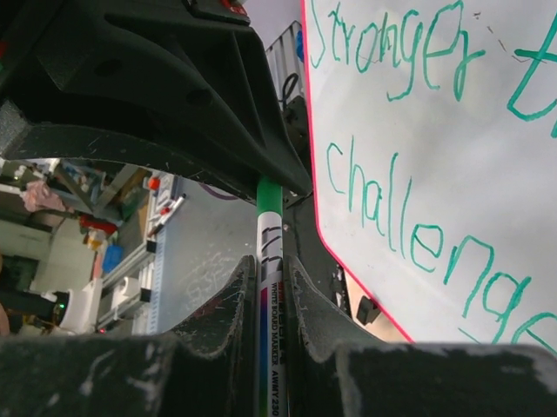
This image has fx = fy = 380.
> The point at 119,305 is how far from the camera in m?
0.910 m
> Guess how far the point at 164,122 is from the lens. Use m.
0.144 m
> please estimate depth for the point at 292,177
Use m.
0.168 m
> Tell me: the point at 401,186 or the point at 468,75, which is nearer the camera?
the point at 468,75
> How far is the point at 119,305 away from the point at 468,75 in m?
0.919 m
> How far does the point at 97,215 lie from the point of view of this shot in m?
3.958 m
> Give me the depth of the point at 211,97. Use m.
0.125 m
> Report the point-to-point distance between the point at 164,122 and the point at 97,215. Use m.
4.245 m
